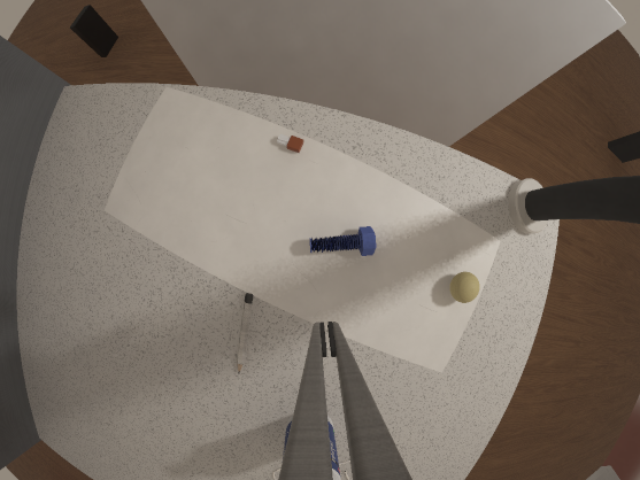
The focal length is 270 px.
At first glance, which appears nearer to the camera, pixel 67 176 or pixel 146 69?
pixel 67 176

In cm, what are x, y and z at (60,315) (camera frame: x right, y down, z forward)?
(-47.7, 13.8, 32.5)

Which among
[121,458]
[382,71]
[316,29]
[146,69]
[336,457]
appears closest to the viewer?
[336,457]

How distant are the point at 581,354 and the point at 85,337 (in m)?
2.542

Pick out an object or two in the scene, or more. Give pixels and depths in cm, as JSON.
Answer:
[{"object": "bolt", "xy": [347, 242], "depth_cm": 32.4}, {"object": "ball", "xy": [464, 287], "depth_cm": 31.3}, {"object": "plug", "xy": [291, 142], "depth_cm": 33.4}]

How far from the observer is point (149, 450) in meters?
0.327

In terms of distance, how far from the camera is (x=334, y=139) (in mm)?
350

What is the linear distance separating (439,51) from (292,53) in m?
0.410

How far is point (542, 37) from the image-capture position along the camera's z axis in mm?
308

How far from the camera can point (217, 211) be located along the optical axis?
13.44 inches

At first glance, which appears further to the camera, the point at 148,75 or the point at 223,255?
the point at 148,75

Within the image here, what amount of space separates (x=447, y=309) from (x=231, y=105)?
16.77 inches

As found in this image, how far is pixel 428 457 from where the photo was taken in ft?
1.140

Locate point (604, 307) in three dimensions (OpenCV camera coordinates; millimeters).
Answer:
(2165, 505, 1204)

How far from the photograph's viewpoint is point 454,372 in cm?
35.1

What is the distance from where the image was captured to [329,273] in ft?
1.134

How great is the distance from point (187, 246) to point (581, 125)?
8.038 feet

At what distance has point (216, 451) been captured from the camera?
1.094 feet
